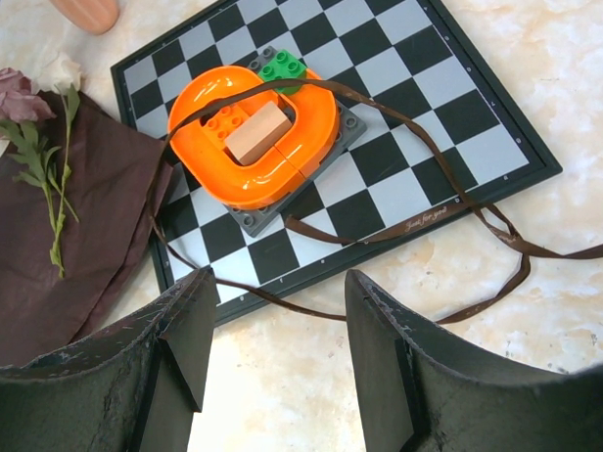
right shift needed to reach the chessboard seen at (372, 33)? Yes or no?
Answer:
yes
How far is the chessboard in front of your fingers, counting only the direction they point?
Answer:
~27.7 centimetres
